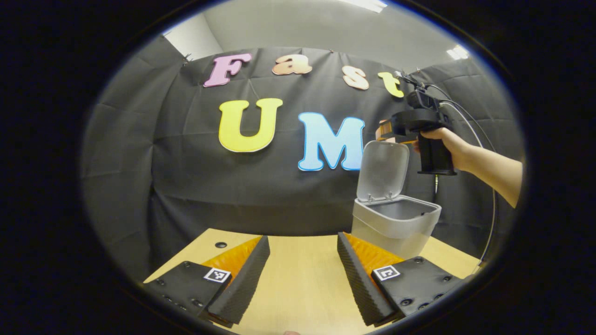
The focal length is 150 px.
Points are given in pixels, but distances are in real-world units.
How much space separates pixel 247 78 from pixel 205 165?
67.6 centimetres

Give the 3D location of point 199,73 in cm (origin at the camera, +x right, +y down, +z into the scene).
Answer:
(-73.4, -82.5, 69.9)

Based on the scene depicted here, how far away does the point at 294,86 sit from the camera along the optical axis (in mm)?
793

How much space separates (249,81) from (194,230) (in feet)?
3.639

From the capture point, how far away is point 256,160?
0.714 meters

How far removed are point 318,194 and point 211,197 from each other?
22.26 inches

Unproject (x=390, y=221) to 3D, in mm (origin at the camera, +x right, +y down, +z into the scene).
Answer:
(215, 134, 274)

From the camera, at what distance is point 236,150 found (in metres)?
0.717

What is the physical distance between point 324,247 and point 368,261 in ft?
1.919

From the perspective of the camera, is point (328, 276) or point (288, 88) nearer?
point (328, 276)

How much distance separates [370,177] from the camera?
0.462 metres

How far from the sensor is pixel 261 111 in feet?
2.482

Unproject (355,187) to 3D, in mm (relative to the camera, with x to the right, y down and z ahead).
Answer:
(320, 111, 762)

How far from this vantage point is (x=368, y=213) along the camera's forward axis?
367mm

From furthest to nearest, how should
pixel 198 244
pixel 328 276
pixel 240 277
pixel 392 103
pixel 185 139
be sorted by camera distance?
pixel 392 103
pixel 185 139
pixel 198 244
pixel 328 276
pixel 240 277

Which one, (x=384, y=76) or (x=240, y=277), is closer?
(x=240, y=277)

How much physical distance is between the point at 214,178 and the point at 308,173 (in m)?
0.487

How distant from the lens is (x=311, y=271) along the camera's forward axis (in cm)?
40.0

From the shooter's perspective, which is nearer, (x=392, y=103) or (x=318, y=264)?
(x=318, y=264)

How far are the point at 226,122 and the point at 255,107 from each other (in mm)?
191

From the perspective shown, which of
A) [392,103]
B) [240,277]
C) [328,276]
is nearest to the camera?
[240,277]

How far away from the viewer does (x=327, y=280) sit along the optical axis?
0.346 metres

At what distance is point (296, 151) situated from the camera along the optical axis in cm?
74.6
